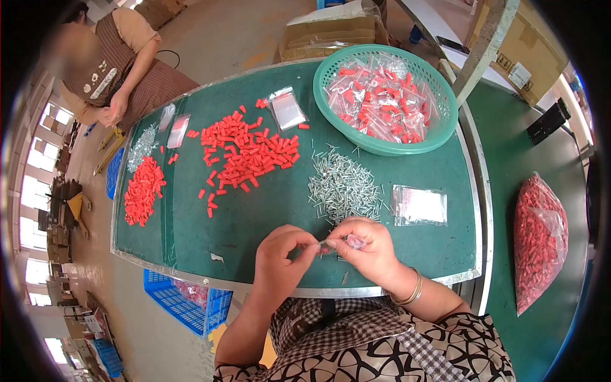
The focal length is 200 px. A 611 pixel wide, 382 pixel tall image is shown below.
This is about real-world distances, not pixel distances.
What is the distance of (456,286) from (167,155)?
2.987 feet

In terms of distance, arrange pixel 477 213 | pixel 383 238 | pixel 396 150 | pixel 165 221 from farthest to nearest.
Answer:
pixel 165 221, pixel 477 213, pixel 396 150, pixel 383 238

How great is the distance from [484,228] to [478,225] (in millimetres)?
21

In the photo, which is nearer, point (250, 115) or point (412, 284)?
point (412, 284)

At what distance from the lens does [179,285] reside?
112.8cm

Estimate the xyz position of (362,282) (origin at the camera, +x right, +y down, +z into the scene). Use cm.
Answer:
(10.4, 15.0, 32.0)

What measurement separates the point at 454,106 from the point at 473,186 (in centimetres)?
18.2

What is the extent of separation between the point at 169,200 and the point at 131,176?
276 mm

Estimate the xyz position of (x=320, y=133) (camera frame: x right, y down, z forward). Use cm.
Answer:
(3.2, -13.8, 39.2)

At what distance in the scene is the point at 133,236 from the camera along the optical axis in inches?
17.47

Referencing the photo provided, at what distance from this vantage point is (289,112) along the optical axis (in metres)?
0.399

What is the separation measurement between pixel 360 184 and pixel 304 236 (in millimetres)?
155

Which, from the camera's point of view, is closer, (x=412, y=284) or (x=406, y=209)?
(x=412, y=284)

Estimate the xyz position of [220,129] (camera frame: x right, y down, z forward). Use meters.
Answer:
(-0.208, -0.173, 0.429)

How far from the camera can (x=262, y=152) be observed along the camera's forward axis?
387mm

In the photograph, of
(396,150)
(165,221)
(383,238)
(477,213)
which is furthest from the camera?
(165,221)

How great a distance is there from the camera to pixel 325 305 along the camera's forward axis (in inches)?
13.04

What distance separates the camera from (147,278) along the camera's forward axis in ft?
2.942

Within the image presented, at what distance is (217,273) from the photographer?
0.372 m

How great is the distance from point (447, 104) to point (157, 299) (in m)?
1.581

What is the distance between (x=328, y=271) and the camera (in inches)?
13.31

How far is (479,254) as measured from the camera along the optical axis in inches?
10.98
